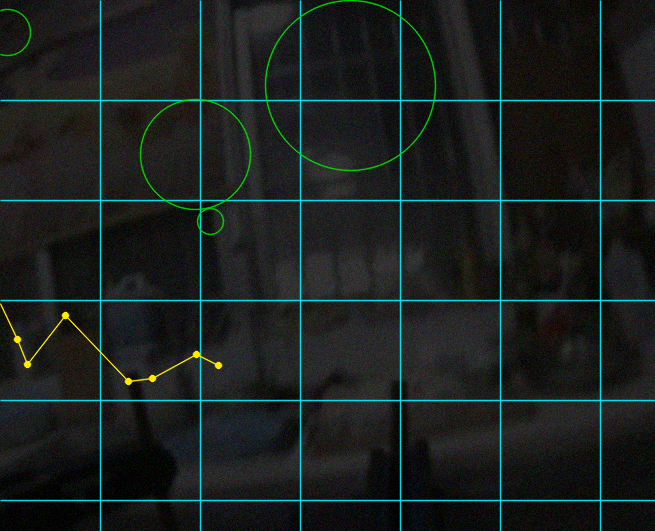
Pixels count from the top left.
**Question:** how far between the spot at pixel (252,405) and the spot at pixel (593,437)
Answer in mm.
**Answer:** 799 mm

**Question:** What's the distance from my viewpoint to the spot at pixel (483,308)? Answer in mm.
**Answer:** 1210 mm

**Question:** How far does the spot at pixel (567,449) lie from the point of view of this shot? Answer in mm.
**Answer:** 660 mm

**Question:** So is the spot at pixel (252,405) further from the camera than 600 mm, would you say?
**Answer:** yes

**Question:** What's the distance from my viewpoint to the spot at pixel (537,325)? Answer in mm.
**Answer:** 1138 mm

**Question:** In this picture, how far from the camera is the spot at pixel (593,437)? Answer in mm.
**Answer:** 655 mm

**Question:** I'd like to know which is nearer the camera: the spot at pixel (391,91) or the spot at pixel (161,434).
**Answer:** the spot at pixel (161,434)

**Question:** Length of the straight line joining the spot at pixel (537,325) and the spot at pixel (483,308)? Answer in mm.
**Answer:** 150 mm

